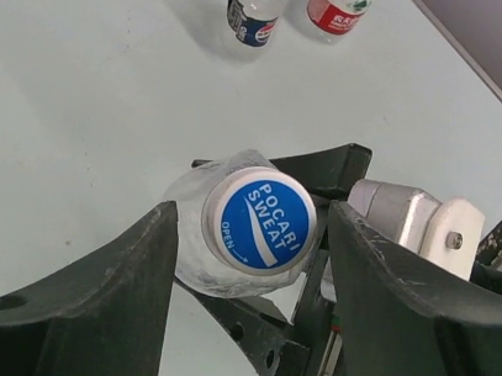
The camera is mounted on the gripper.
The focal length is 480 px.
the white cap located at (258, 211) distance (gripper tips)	3 mm
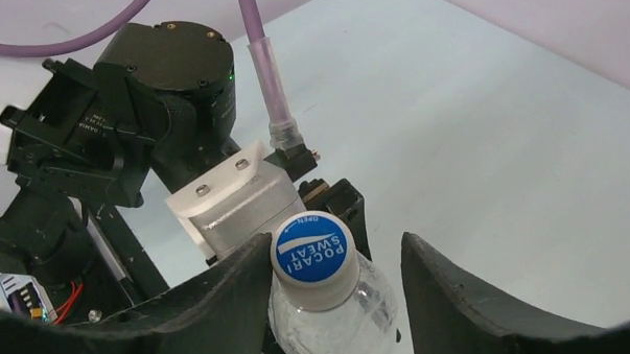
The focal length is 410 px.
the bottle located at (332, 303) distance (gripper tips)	24 mm
